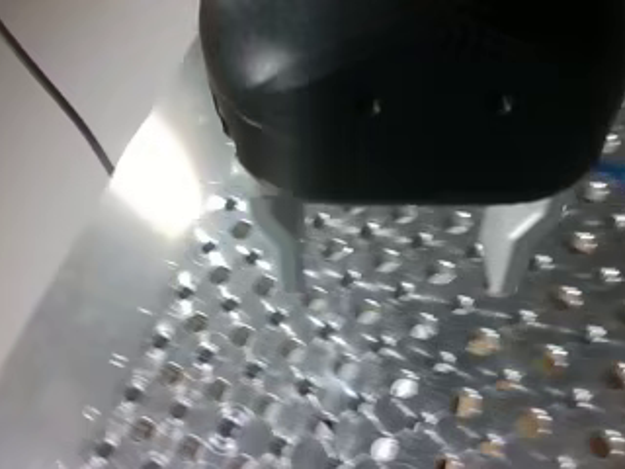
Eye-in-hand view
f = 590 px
Depth estimate for point (x=245, y=253), please. Roughly is fine.

9 inches

Find the depth of point (x=508, y=426). Roughly is fine.

7 inches

How far into the scene is point (x=153, y=120), counting from the camera? Roughly is fine.

11 inches

Distance from camera: which is greater, point (x=233, y=278) or point (x=624, y=370)?

Point (x=233, y=278)

Tell me the distance from the viewpoint to point (x=418, y=210). Roughly is fine.

8 inches

